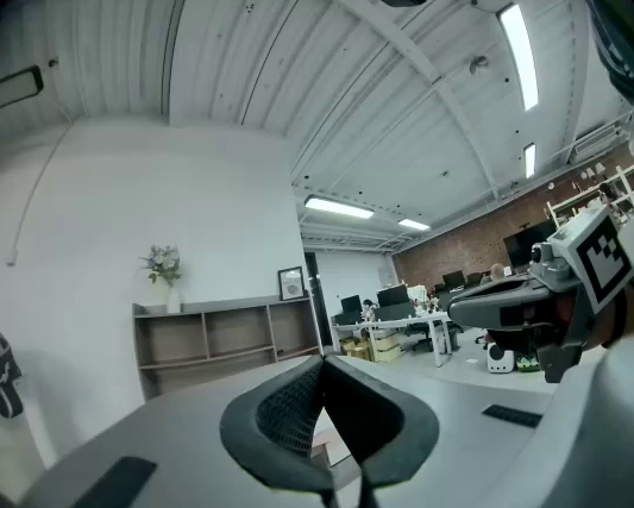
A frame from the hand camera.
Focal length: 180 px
**Question:** Give an estimate of the distance between the spot at <328, 234> and the shelf at <220, 339>. Use millimetres. Just the number.
**Answer:** 3399

**Question:** How far does the shelf at <220, 339> lie from the point of view of this shot in millimetres? Just the number.
**Answer:** 684

**Question:** Does the spot at <388, 193> appear deeper in the image than the spot at <328, 234>? (Y/N)
**Answer:** N

**Question:** Answer this for the image: the spot at <393, 160> closer to the camera than the spot at <225, 133>? (Y/N)
**Answer:** N

**Question:** Let me know the depth of the spot at <276, 226>. Use millimetres. Just the number.
**Answer:** 1065

**Question:** How far is the spot at <243, 238> from me, looking through this camera in millimetres? Just the number.
**Answer:** 922

**Question:** The spot at <162, 205> is how far from the camera in millimetres? Just the number.
**Answer:** 736

